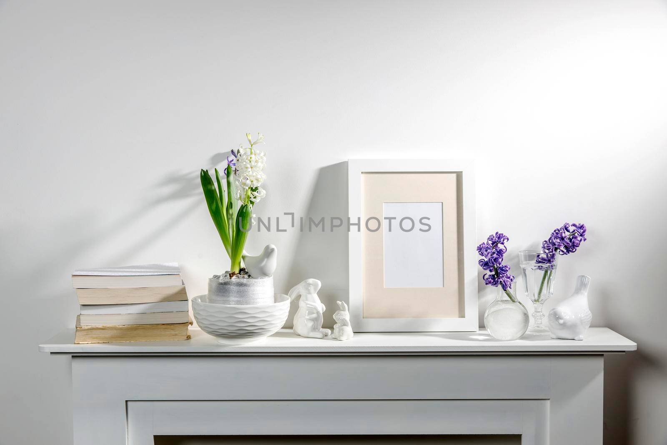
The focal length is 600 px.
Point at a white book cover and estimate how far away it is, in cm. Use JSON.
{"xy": [132, 319], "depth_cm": 109.8}
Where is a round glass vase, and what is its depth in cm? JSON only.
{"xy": [537, 285], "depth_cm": 118.6}
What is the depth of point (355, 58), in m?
1.216
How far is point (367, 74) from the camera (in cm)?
121.6
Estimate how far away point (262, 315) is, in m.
1.052
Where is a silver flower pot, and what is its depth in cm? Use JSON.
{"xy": [241, 290], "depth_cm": 105.9}
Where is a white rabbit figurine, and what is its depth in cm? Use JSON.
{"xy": [309, 310], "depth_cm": 114.0}
